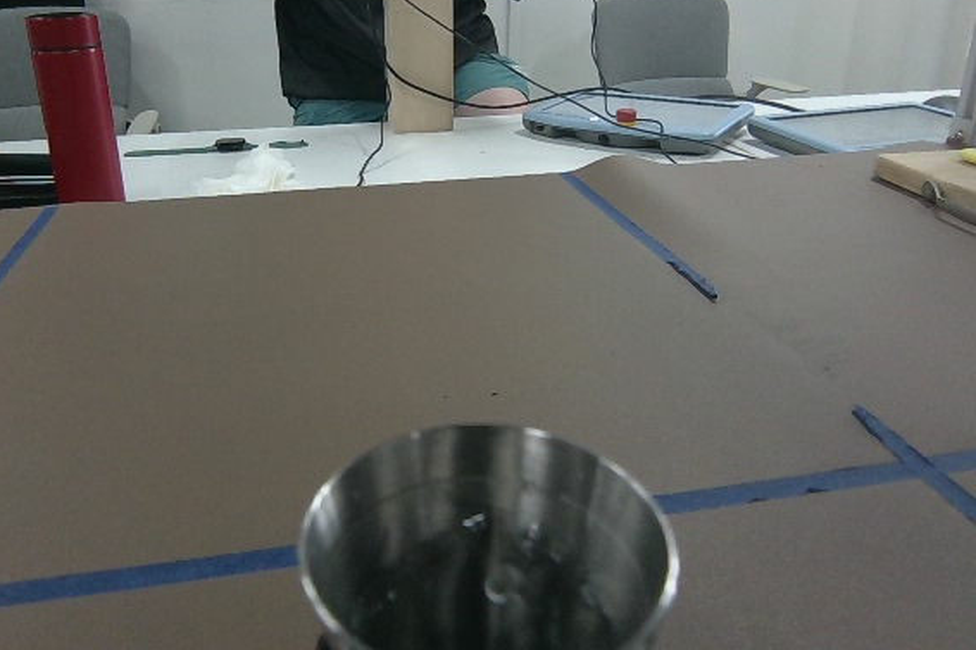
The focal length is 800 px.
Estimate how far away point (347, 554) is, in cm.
11.8
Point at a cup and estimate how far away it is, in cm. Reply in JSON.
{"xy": [461, 537], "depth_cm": 13.0}
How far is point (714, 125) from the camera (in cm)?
112.9
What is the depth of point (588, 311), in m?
0.430
